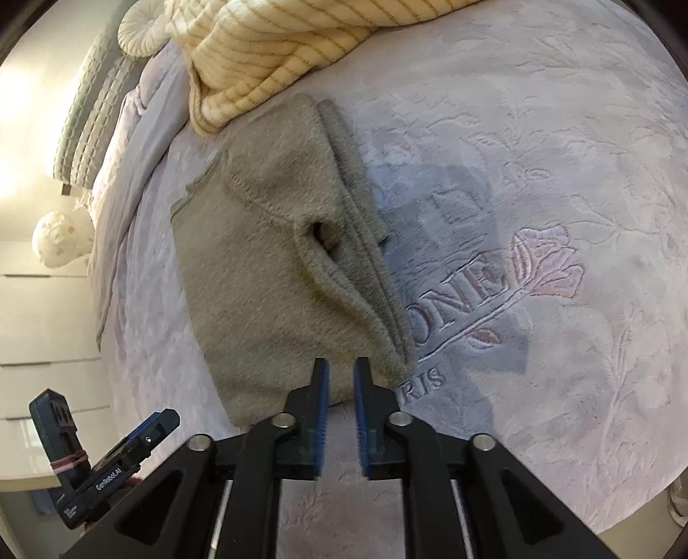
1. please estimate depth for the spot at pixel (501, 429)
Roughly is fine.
13 centimeters
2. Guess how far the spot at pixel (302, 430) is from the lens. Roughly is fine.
8 centimeters
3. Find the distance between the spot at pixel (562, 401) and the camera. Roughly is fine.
11 centimeters
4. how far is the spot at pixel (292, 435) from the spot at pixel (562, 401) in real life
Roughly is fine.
15 centimeters
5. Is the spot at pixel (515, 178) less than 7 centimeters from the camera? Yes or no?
no
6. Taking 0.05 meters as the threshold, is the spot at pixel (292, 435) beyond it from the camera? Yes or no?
yes
